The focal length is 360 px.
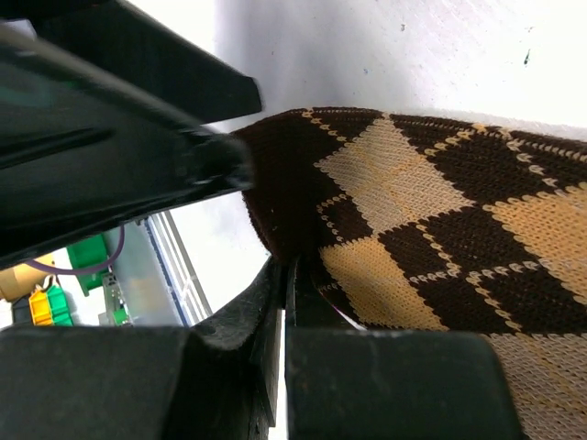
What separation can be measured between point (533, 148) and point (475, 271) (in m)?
0.032

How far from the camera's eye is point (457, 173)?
0.089 m

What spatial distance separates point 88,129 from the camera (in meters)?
0.084

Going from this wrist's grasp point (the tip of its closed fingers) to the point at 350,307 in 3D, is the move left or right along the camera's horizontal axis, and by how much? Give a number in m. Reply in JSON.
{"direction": "right", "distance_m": 0.023}

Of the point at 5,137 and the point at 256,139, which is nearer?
the point at 5,137

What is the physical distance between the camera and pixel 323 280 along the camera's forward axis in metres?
0.139

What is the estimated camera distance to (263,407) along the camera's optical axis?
7.3 cm

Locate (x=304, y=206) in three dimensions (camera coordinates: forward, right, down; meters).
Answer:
(0.135, 0.001, -0.004)

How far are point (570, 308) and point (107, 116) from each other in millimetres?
111

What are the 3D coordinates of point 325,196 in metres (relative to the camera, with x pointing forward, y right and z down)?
(0.128, 0.009, -0.008)

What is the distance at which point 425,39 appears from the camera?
9.3 cm

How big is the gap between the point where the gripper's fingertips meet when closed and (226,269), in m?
0.110

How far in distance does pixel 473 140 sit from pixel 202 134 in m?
0.065

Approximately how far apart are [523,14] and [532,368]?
0.079 m

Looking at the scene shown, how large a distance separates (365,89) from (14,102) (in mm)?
91

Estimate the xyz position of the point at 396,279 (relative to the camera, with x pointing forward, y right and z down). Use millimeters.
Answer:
(110, 29, 19)

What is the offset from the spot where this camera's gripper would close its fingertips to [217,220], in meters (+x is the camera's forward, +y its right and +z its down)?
(0.090, -0.050, -0.017)

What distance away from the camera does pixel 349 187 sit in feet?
0.389

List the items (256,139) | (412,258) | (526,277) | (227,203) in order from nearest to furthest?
(526,277)
(412,258)
(256,139)
(227,203)

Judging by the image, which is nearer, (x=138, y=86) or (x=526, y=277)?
(x=526, y=277)

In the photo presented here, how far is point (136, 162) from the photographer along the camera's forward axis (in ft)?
0.297

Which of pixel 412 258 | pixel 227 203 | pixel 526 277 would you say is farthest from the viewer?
pixel 227 203

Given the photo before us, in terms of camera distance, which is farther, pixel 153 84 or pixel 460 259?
pixel 153 84

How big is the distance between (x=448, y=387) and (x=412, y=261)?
7.7cm

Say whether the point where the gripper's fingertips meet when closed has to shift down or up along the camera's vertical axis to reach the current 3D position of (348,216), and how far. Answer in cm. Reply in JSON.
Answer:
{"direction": "up", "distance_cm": 1.9}

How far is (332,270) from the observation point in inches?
5.27

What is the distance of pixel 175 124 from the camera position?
3.44 inches
